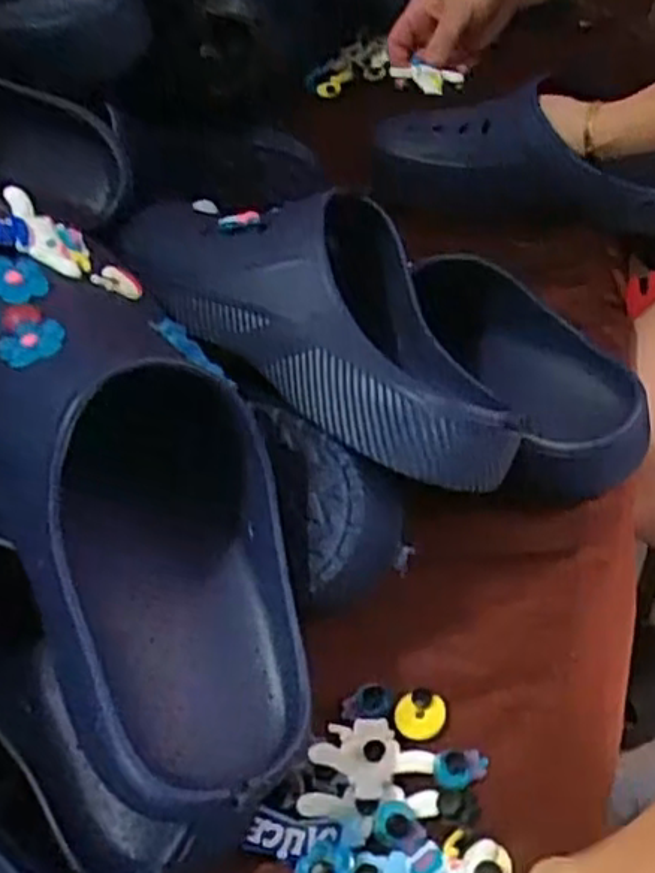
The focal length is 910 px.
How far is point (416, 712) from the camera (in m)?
0.432
